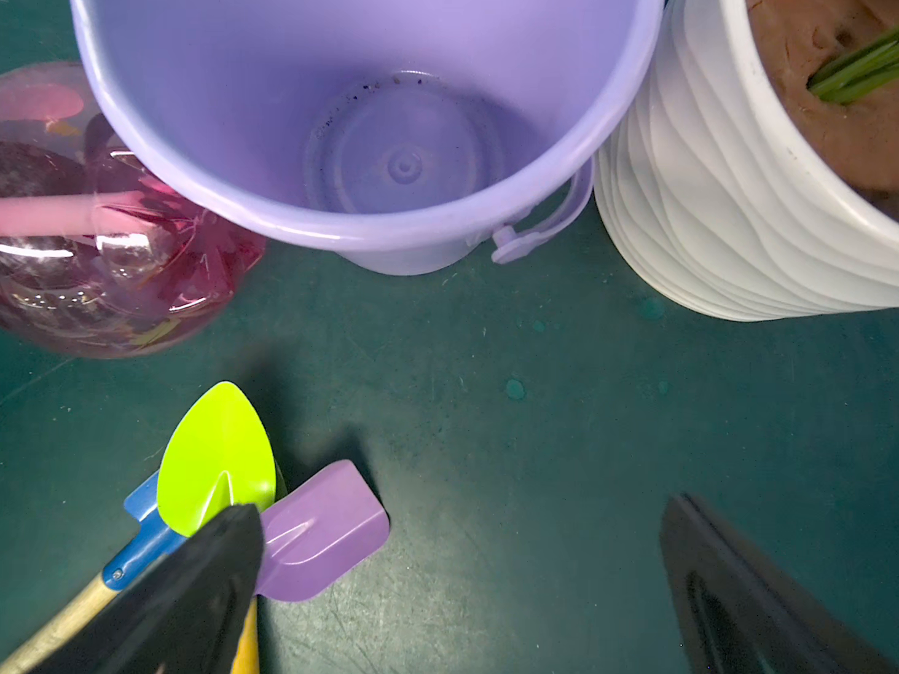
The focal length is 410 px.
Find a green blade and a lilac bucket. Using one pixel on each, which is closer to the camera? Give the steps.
Green blade: pixel (218, 458), depth ≈ 26.4 cm
Lilac bucket: pixel (365, 99), depth ≈ 32.6 cm
Depths: 26.4 < 32.6
Closer to the camera: green blade
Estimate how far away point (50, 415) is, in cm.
28.4
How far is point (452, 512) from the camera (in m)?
0.284
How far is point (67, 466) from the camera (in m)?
0.279
